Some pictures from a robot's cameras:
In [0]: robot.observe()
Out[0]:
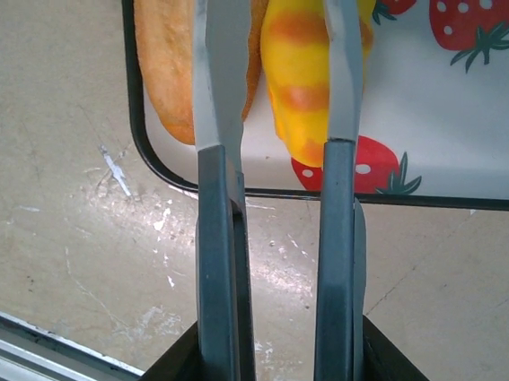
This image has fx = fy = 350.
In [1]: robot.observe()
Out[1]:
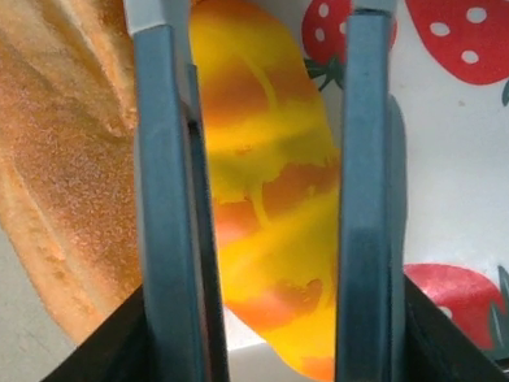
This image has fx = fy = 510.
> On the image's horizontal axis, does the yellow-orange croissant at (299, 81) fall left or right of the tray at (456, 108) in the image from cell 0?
left
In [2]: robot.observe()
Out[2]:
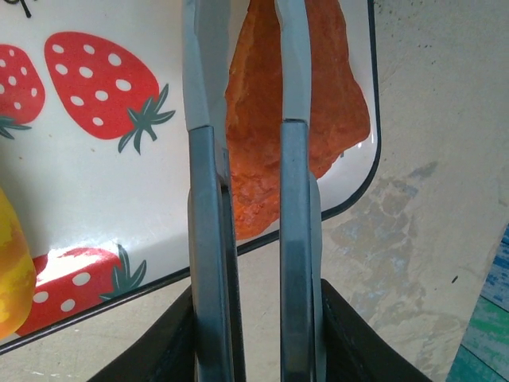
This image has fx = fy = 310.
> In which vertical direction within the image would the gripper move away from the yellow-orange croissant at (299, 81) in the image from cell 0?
down
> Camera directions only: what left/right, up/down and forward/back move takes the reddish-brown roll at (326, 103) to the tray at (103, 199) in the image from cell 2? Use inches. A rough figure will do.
left 5, down 2, forward 1
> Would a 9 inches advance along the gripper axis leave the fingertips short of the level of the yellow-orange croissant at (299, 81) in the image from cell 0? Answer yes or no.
No
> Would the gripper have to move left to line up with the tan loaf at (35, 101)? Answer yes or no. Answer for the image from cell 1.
Yes
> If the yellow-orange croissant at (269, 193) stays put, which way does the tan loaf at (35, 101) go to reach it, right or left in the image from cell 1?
right
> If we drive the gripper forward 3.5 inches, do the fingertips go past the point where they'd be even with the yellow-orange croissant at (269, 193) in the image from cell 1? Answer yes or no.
Yes
